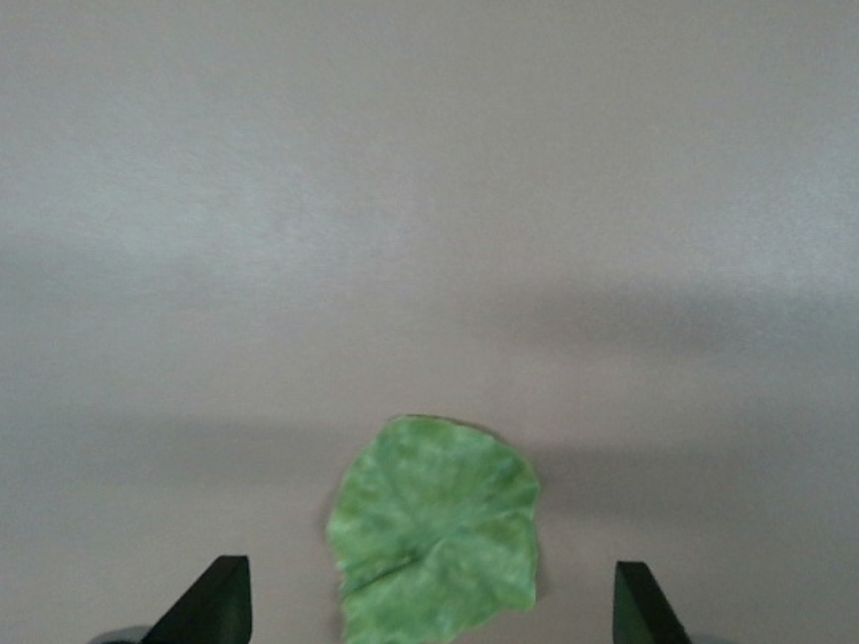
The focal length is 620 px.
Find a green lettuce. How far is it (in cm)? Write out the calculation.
Pixel: (432, 542)
Opposite edges: (342, 598), (528, 466)
Apparent size = sqrt((528 - 342)**2 + (598 - 466)**2) = 228 px
True size ~ 11.4 cm
Distance = focal length * true size / apparent size = 620 * 11.4 / 228 = 31.0 cm
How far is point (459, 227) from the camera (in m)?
0.29
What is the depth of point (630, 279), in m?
0.29
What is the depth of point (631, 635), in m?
0.13
